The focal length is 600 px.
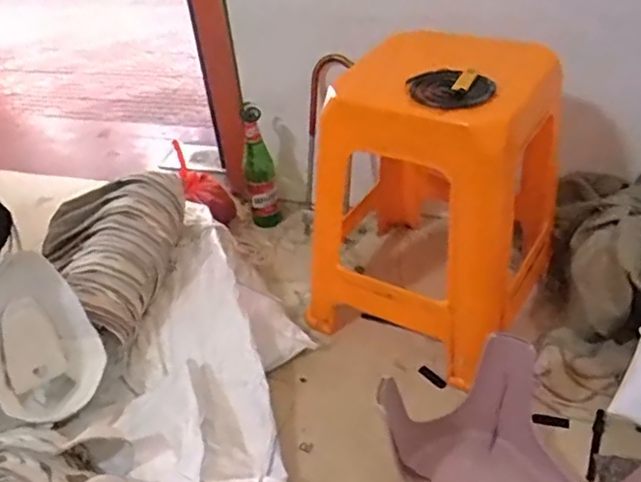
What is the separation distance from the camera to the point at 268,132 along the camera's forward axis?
1.412 m

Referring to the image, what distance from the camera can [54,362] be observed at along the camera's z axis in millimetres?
979

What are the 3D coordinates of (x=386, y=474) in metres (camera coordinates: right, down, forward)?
(0.107, 0.381, 0.973)

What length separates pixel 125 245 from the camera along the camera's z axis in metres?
1.079

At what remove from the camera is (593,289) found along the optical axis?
3.677ft

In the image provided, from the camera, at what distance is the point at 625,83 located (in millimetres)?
1634

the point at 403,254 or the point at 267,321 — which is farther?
the point at 403,254

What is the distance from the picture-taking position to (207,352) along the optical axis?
1.049m

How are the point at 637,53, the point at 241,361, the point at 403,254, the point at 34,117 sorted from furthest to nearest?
the point at 34,117 > the point at 637,53 > the point at 403,254 > the point at 241,361

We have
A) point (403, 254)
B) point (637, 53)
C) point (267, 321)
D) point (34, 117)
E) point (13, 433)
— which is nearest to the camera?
point (13, 433)

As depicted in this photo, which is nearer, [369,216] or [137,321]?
[137,321]

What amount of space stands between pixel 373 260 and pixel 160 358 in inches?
21.29

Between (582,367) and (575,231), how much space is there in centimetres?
25.9

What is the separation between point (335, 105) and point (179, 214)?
452mm

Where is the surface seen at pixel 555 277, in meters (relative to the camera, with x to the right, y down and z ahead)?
(0.463, 0.073, 1.210)

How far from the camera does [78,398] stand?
37.46 inches

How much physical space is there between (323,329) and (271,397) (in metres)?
0.215

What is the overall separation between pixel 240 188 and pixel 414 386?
0.737 m

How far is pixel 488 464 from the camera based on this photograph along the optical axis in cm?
94.2

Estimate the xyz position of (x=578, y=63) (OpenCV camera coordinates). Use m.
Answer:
(0.655, -0.449, 1.589)

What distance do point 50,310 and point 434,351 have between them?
673 millimetres

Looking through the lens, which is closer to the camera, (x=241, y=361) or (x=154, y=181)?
(x=241, y=361)

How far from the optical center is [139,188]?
3.827ft
